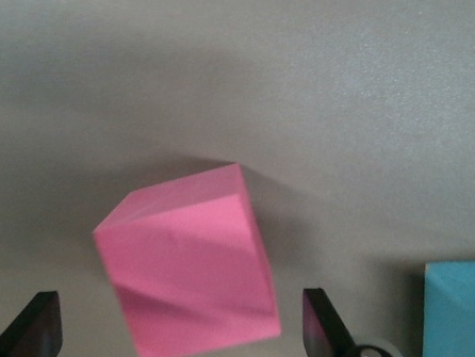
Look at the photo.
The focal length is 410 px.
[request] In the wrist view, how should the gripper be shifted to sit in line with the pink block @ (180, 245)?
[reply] left 0.0 cm, up 2.4 cm
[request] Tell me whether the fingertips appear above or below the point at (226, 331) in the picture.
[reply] above
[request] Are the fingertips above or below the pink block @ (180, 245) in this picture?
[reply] below
